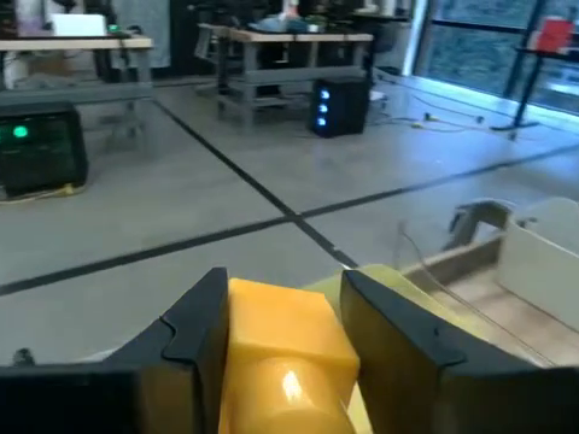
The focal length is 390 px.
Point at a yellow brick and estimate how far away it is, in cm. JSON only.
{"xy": [281, 351], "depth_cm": 8.2}
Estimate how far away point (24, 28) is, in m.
2.229
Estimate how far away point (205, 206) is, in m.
2.372
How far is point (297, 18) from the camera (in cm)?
309.7
